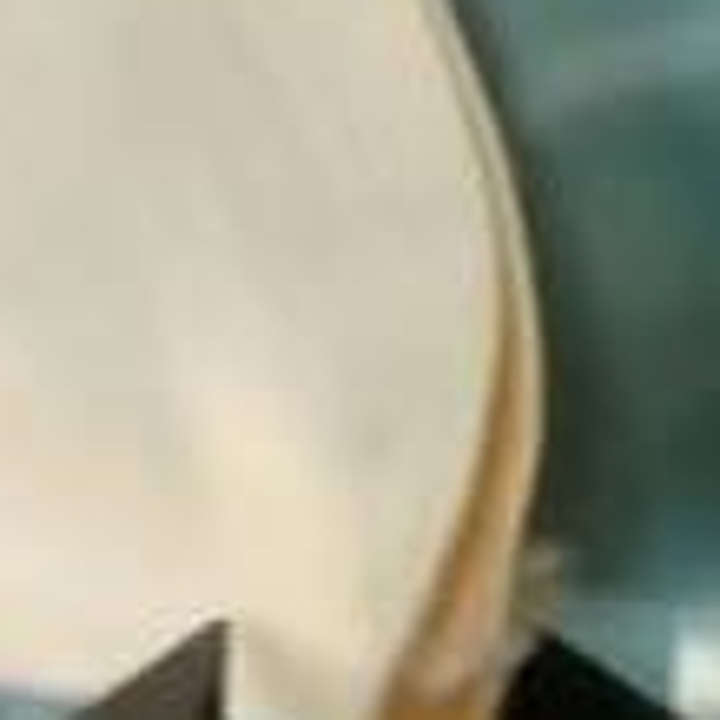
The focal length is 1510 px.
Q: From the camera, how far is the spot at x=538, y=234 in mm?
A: 141
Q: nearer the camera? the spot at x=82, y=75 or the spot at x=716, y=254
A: spot at x=716, y=254
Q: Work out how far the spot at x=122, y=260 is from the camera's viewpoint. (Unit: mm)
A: 174
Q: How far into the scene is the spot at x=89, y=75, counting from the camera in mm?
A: 157
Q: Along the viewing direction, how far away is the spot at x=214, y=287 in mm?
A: 170
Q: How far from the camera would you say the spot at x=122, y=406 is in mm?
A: 190
